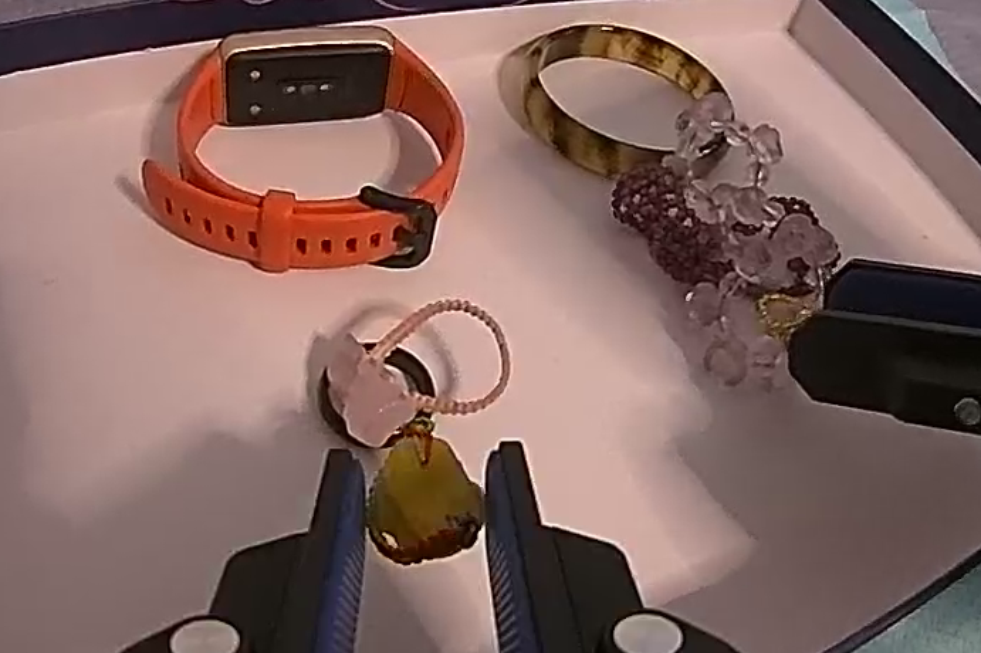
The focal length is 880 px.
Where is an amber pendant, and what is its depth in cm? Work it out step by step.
Pixel: (422, 511)
Opposite edges: (386, 455), (451, 555)
Size in the image = sqrt((451 - 386)^2 + (555 - 455)^2) = 119 px
True size: about 1.8 cm
Depth = focal length * true size / size in the image = 880 * 1.8 / 119 = 13.3 cm
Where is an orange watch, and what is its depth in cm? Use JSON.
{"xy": [304, 75], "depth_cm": 20.8}
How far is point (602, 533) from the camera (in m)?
0.154
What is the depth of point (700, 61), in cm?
24.7
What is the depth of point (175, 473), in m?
0.151
